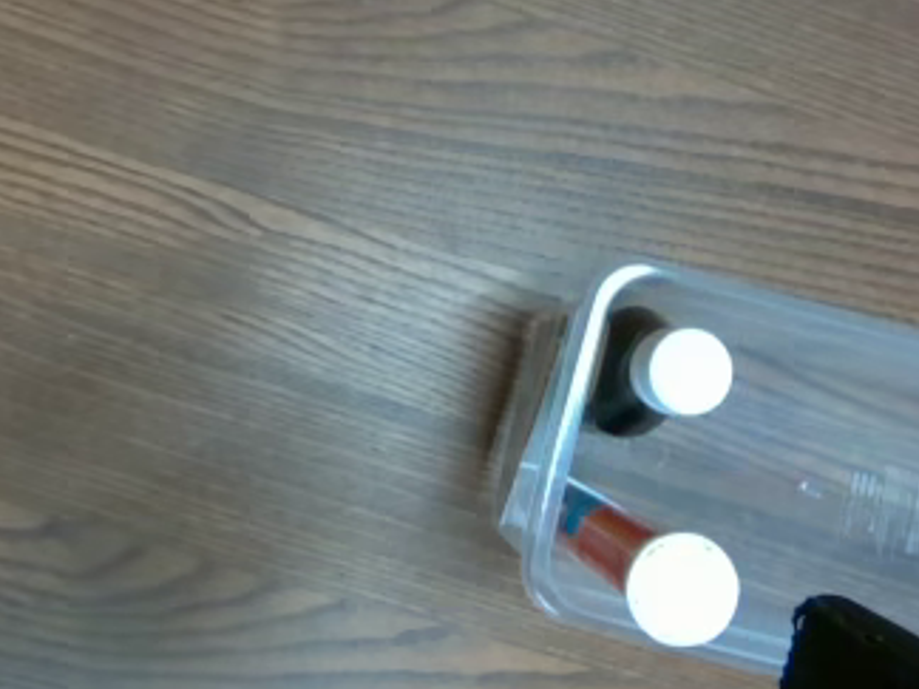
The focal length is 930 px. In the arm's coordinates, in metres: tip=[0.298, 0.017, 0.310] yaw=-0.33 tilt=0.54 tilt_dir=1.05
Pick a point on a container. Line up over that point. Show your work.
Container: pixel (917, 474)
Where the gripper would land: (262, 431)
Offset right in the image ≈ 0.313 m
Offset up in the image ≈ -0.021 m
Image right, in the arm's axes = (cos(yaw), sin(yaw)) = (cos(-0.33), sin(-0.33)) = (0.946, -0.324)
Image up, in the arm's axes = (-sin(yaw), cos(yaw)) = (0.324, 0.946)
Move = offset right · image right + offset up · image up = 0.313 · (0.946, -0.324) + (-0.021) · (0.324, 0.946) = (0.289, -0.121) m
Goal = tip + move = (0.298, 0.017) + (0.289, -0.121) = (0.587, -0.104) m
Length of the move = √(0.289² + (-0.121)²) = 0.313 m
Already lined up (within 0.02 m)? 0.313 ≥ 0.02, so no
